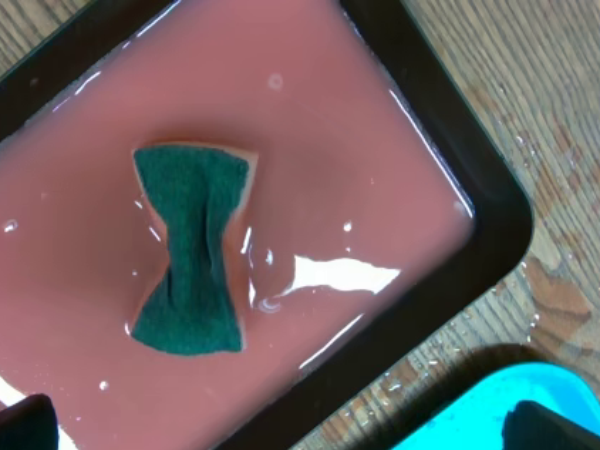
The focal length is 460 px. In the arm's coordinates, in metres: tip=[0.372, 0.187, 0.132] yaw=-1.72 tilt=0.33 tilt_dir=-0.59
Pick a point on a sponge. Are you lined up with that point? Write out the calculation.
Sponge: at (192, 177)
Going straight down, the gripper lands at: (239, 284)
Gap right in the picture ≈ -0.020 m
Gap up in the picture ≈ 0.051 m
Picture right, in the arm's axes = (cos(yaw), sin(yaw)) = (cos(-1.72), sin(-1.72)) = (-0.149, -0.989)
Picture up, in the arm's axes = (-sin(yaw), cos(yaw)) = (0.989, -0.149)
Move = gap right · picture right + gap up · picture up = -0.020 · (-0.149, -0.989) + 0.051 · (0.989, -0.149) = (0.053, 0.012) m
Target = tip + move = (0.372, 0.187) + (0.053, 0.012) = (0.425, 0.199) m
Length of the move = √(0.053² + 0.012²) = 0.054 m
Lined up (within 0.02 m)? 0.054 ≥ 0.02, so no
